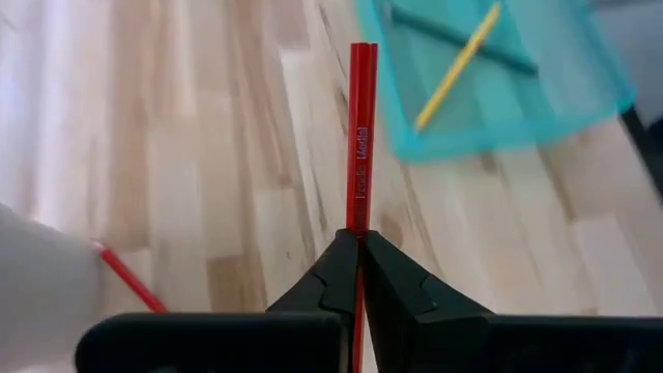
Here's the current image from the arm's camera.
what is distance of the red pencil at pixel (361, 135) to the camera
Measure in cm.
I'd say 9.7 cm.
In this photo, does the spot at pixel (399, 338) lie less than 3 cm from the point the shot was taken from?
no
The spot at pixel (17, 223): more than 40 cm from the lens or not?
no
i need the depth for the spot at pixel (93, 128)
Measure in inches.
The camera is 12.0 in from the spot at pixel (93, 128).
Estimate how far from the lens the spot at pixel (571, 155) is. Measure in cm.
The spot at pixel (571, 155) sits about 31.2 cm away.
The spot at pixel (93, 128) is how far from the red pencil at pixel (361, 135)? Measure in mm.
It's about 310 mm.
